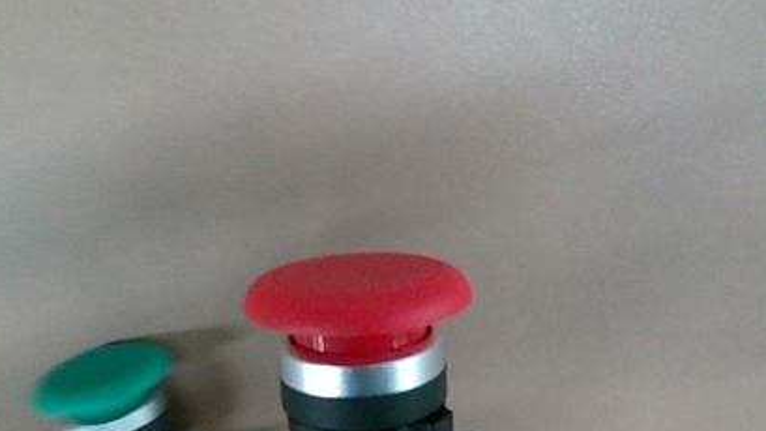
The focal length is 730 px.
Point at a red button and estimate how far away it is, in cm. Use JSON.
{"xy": [356, 308], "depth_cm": 12.3}
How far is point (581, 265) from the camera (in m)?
0.23
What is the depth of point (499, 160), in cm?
21.6
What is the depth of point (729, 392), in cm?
24.2
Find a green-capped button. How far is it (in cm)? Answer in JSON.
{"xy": [107, 381], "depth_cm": 21.3}
